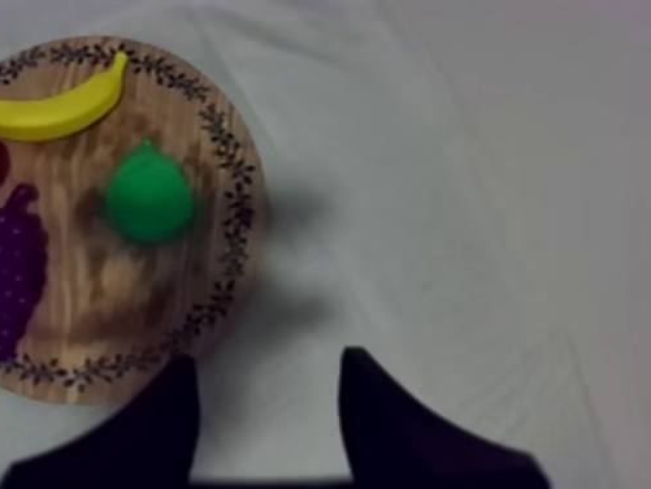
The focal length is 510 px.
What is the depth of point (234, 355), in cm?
38.9
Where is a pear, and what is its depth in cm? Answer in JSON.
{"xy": [148, 195], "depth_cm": 34.1}
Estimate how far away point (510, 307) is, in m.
0.46
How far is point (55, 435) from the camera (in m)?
0.34
